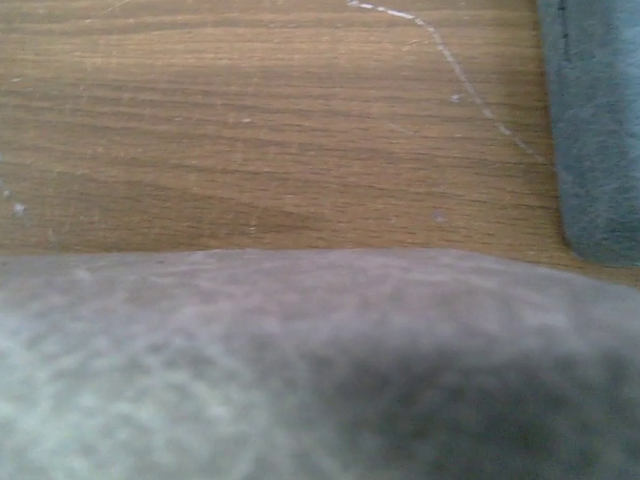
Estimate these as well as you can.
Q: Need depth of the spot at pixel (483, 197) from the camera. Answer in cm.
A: approx. 10.1 cm
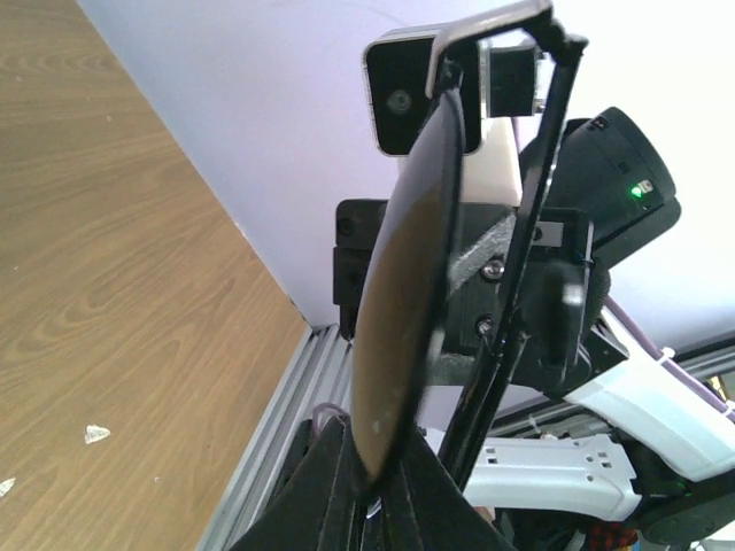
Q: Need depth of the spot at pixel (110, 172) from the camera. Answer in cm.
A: approx. 44.3 cm
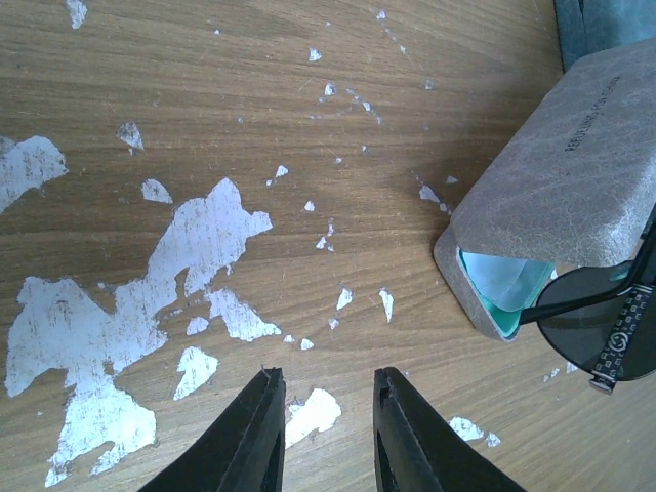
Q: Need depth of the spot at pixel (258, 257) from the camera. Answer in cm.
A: approx. 15.2 cm
